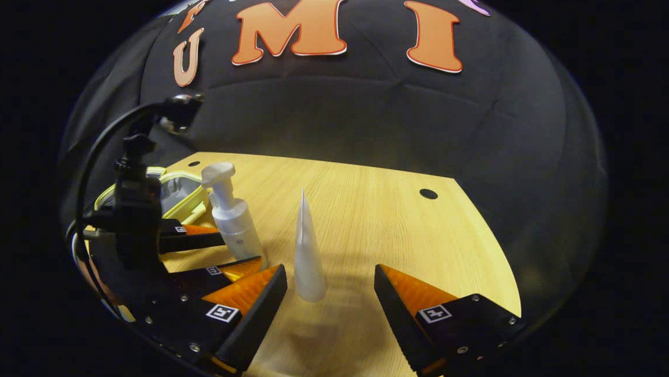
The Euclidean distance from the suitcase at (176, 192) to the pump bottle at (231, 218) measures 0.409 m.
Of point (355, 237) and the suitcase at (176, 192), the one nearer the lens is point (355, 237).
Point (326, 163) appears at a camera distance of 0.611 m.
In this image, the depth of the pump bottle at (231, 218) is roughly 0.176 m.
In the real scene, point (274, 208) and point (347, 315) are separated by 0.290 m, point to point.
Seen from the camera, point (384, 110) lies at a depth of 0.461 m.
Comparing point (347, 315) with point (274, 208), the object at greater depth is point (274, 208).
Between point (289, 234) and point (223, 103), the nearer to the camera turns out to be point (289, 234).
